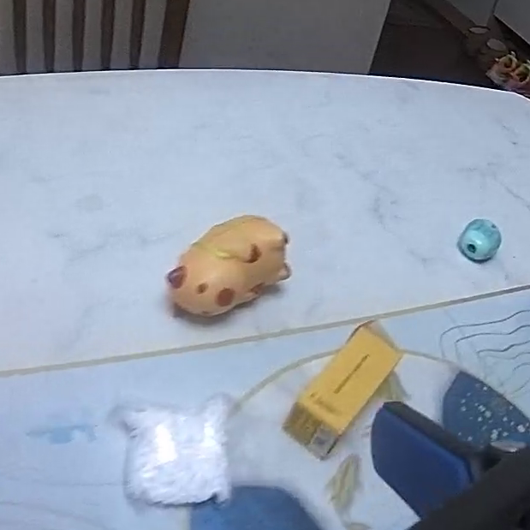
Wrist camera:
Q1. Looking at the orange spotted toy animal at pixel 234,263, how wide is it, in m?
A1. approx. 0.047 m

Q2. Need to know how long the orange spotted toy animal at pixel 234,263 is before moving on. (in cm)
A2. approx. 7.7 cm

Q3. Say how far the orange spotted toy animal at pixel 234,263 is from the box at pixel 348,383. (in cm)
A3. approx. 9.3 cm

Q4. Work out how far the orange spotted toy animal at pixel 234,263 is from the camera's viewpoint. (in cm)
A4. approx. 36.2 cm

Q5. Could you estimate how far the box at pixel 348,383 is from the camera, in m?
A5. approx. 0.325 m

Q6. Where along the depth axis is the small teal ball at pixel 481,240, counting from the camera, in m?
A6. approx. 0.437 m

